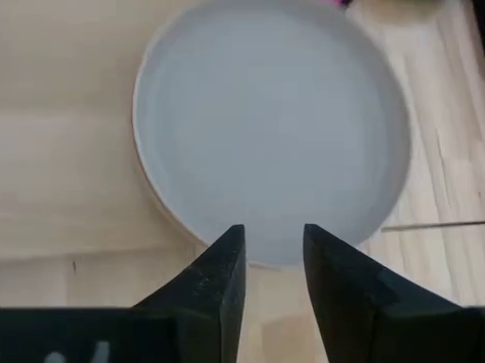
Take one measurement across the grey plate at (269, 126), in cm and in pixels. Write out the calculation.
Actual span ≈ 18.0 cm
Edges: (134, 129), (409, 129)
Apparent span = 409 − 134 = 275 px
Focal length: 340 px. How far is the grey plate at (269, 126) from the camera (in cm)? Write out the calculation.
Distance = focal length × actual span ÷ apparent span = 340 × 18.0 ÷ 275 = 22.3 cm
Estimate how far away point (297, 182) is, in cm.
22.8
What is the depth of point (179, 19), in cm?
20.3
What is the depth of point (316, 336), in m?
0.28
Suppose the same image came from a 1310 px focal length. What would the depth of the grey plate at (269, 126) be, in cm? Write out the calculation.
Distance = focal length × actual span ÷ apparent span = 1310 × 18.0 ÷ 275 = 85.7 cm
